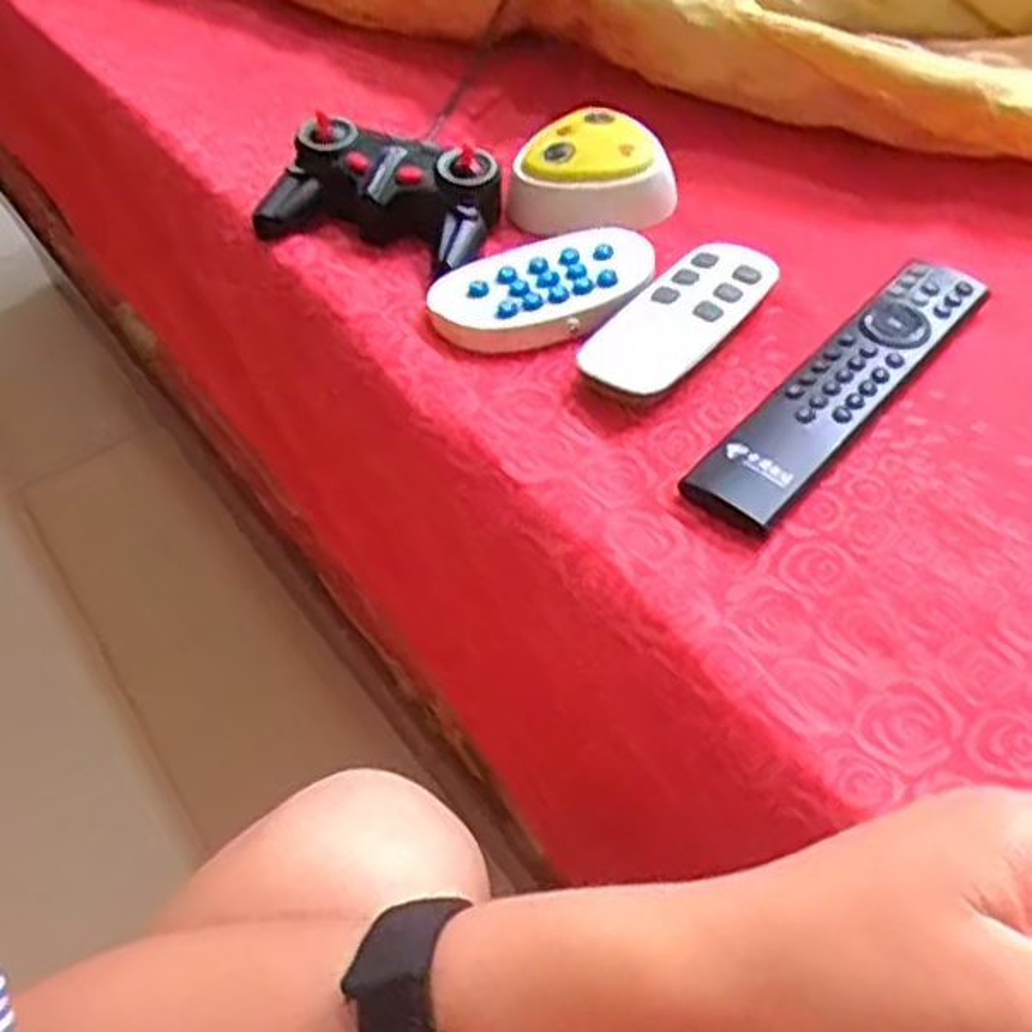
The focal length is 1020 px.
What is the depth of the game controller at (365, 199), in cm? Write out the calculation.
Edges: (283, 172), (497, 224)
Actual size across the view ≈ 12.1 cm
Size in pixels = √((497 − 283)² + (224 − 172)²) = 220 px
Distance = focal length × actual size ÷ size in pixels = 1020 × 12.1 ÷ 220 = 56.1 cm
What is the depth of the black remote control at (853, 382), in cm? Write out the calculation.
Edges: (713, 513), (957, 270)
Actual size across the view ≈ 15.1 cm
Size in pixels = √((957 − 713)² + (513 − 270)²) = 344 px
Distance = focal length × actual size ÷ size in pixels = 1020 × 15.1 ÷ 344 = 44.8 cm
